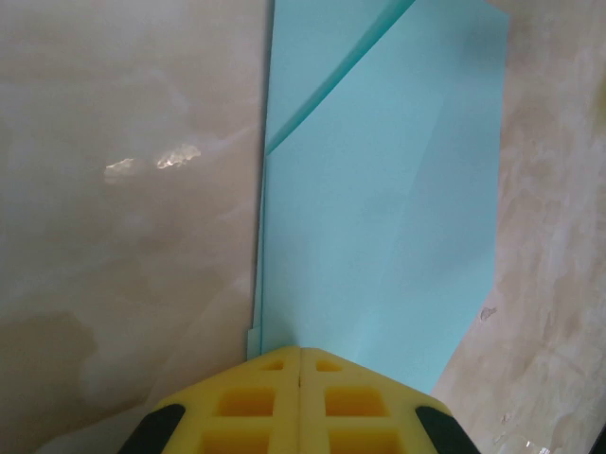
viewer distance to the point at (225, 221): 8 cm
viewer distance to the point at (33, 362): 6 cm
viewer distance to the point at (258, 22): 8 cm
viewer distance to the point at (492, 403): 17 cm
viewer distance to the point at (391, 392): 7 cm
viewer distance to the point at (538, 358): 20 cm
